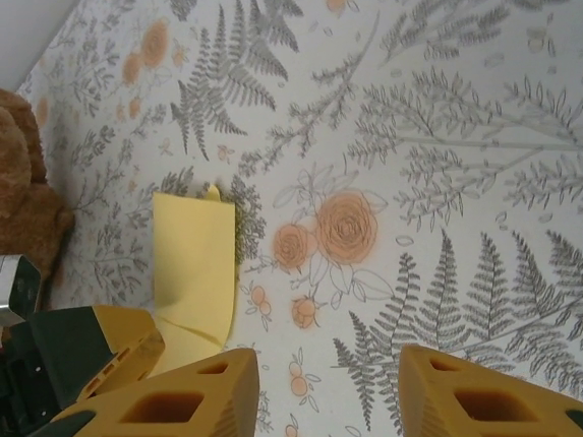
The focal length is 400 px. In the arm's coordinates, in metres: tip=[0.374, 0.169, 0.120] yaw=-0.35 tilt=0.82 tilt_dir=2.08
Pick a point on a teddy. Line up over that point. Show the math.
Teddy: at (22, 182)
Spot straight below the gripper: (479, 307)
Gap right in the image ≈ -0.412 m
Gap up in the image ≈ 0.087 m
Image right, in the arm's axes = (cos(yaw), sin(yaw)) = (cos(-0.35), sin(-0.35)) = (0.939, -0.343)
Image up, in the arm's axes = (-sin(yaw), cos(yaw)) = (0.343, 0.939)
Move = gap right × image right + gap up × image up = -0.412 × (0.939, -0.343) + 0.087 × (0.343, 0.939) = (-0.357, 0.223) m
Goal = tip + move = (0.374, 0.169) + (-0.357, 0.223) = (0.017, 0.392) m
Distance to move = √((-0.357)² + 0.223²) = 0.421 m
Lined up before moving (within 0.02 m)? 0.421 ≥ 0.02, so no
